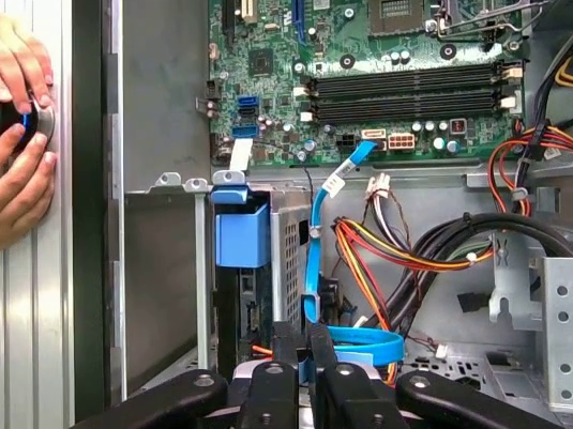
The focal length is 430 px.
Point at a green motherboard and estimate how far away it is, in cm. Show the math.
Pixel: (332, 60)
Edge pixels: (210, 40), (519, 40)
Size in pixels = 519 - 210 = 309 px
Physical size ≈ 24.1 cm
Distance from the camera = focal length * physical size / size in pixels = 430 * 24.1 / 309 = 33.5 cm
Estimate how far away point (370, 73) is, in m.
0.325
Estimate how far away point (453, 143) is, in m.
0.302
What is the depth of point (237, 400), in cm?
10.5
